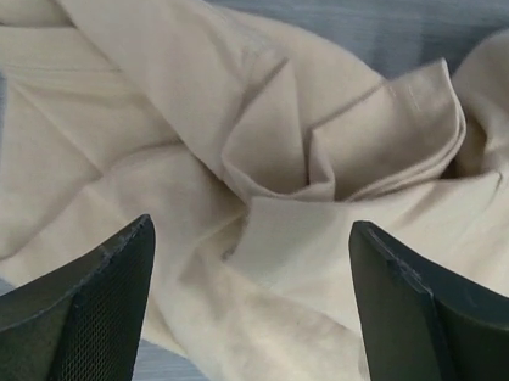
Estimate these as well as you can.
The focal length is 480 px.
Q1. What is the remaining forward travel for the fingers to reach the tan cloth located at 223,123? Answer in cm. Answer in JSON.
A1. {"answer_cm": 6.9}

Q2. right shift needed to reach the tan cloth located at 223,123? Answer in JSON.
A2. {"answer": false}

